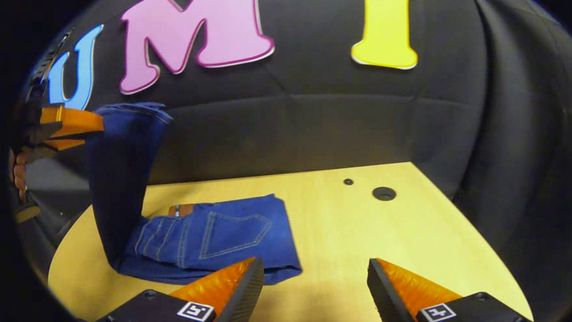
Range to the point at (x=361, y=294)? Roughly is fine.
approx. 218 millimetres

Say the depth of the point at (x=405, y=296). Roughly is fine.
approx. 73 millimetres

Does the point at (x=357, y=70) sit beyond the 700 millimetres mark from the camera?
no

Find the depth of the point at (x=359, y=208). Roughly is fine.
approx. 392 millimetres

